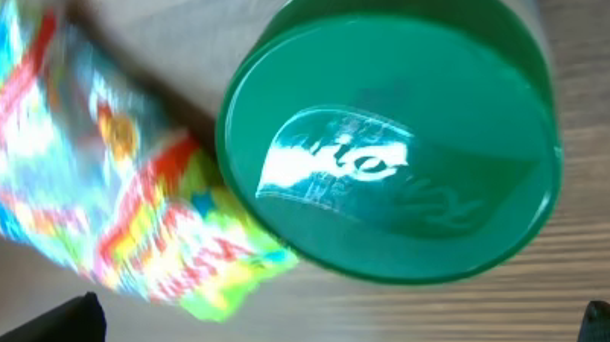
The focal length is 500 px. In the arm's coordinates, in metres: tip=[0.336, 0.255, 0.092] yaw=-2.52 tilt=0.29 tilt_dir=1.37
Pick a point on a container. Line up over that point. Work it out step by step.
Container: pixel (391, 145)
Where the gripper would land: (357, 257)
Gap right in the image ≈ 0.006 m
Gap up in the image ≈ 0.030 m
Image right, in the arm's axes = (cos(yaw), sin(yaw)) = (cos(-2.52), sin(-2.52)) = (-0.813, -0.582)
Image up, in the arm's axes = (-sin(yaw), cos(yaw)) = (0.582, -0.813)
Move = gap right × image right + gap up × image up = 0.006 × (-0.813, -0.582) + 0.030 × (0.582, -0.813) = (0.013, -0.028) m
New position = tip + move = (0.336, 0.255) + (0.013, -0.028) = (0.349, 0.227) m
Distance to move = √(0.013² + (-0.028)²) = 0.031 m
Lined up before the move (within 0.02 m)? 0.031 ≥ 0.02, so no
